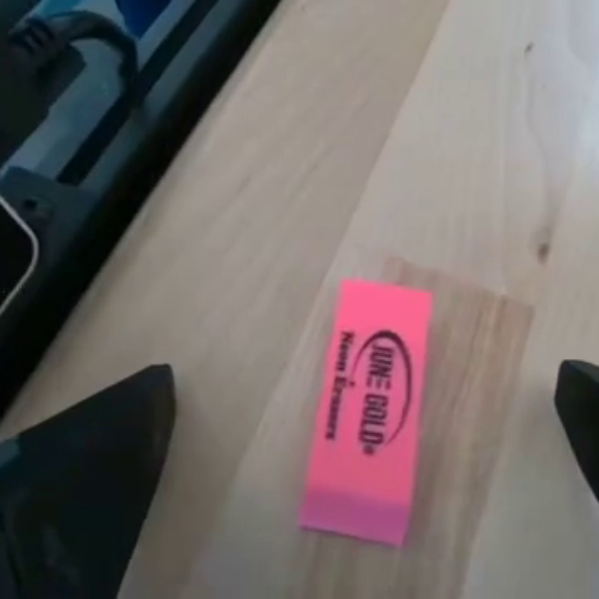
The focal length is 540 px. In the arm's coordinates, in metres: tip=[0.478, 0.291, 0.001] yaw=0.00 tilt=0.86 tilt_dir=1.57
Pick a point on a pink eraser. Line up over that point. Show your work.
Pink eraser: at (370, 408)
Where the gripper would land: (373, 390)
Gap right in the image ≈ -0.001 m
Gap up in the image ≈ -0.005 m
Image right, in the arm's axes = (cos(yaw), sin(yaw)) = (cos(0.00), sin(0.00)) = (1.000, 0.000)
Image up, in the arm's axes = (-sin(yaw), cos(yaw)) = (0.000, 1.000)
Move = gap right · image right + gap up · image up = -0.001 · (1.000, 0.000) + (-0.005) · (0.000, 1.000) = (-0.001, -0.005) m
Goal = tip + move = (0.478, 0.291) + (-0.001, -0.005) = (0.477, 0.286) m
Distance to move = √((-0.001)² + (-0.005)²) = 0.005 m
Lined up before moving (within 0.02 m)? 0.005 < 0.02, so yes
